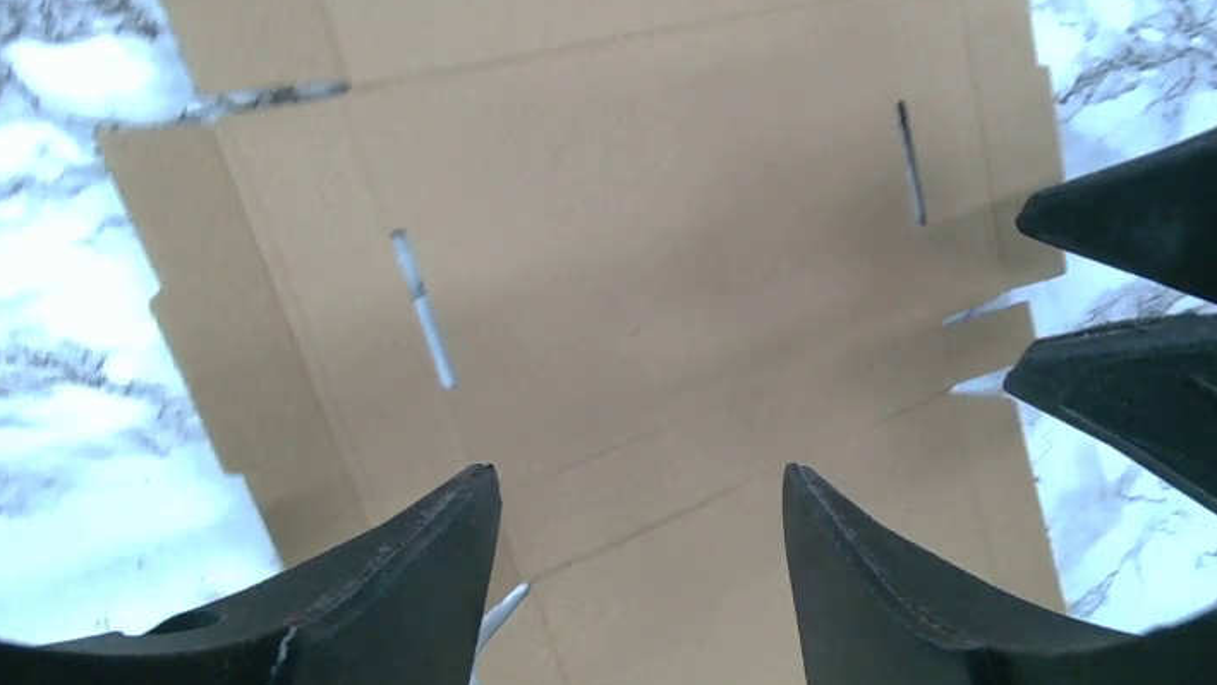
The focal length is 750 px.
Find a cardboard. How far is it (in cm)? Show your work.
Location: (615, 133)
Edges: (187, 377), (963, 377)
Size in pixels = 963 − 187 = 776 px
Physical size ≈ 28.3 cm
Distance = focal length × physical size ÷ size in pixels = 750 × 28.3 ÷ 776 = 27.4 cm
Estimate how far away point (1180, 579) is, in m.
0.393
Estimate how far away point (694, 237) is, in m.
0.264
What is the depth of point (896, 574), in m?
0.089
